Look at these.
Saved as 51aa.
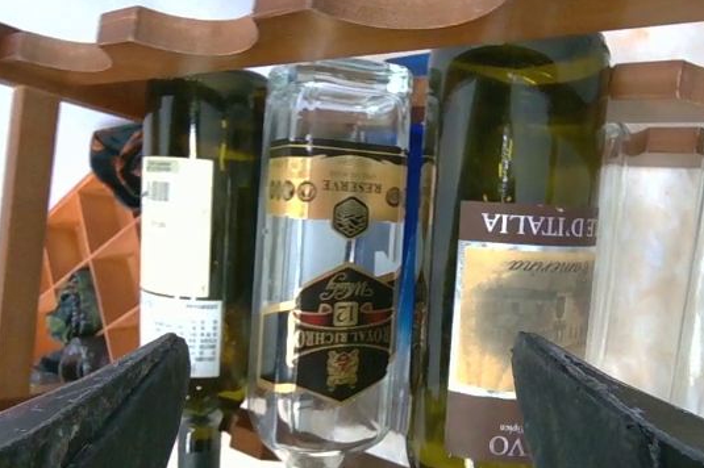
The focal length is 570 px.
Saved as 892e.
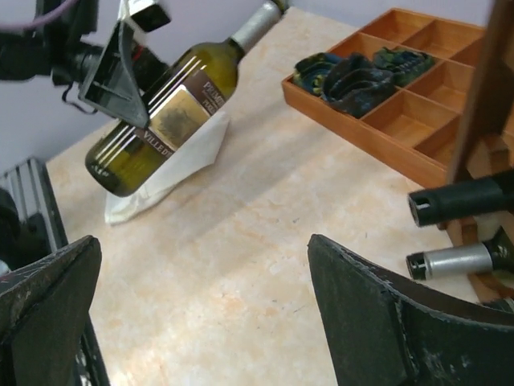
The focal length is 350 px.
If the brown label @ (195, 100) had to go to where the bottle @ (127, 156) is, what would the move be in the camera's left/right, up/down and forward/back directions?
Left 76 millimeters; down 59 millimeters; forward 9 millimeters
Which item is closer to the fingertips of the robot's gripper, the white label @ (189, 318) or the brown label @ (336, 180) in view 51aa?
The brown label
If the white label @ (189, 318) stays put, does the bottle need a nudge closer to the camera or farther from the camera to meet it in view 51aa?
Farther
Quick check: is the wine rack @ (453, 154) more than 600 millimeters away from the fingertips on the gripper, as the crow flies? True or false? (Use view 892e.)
False
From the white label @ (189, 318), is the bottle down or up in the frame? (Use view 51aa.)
Up
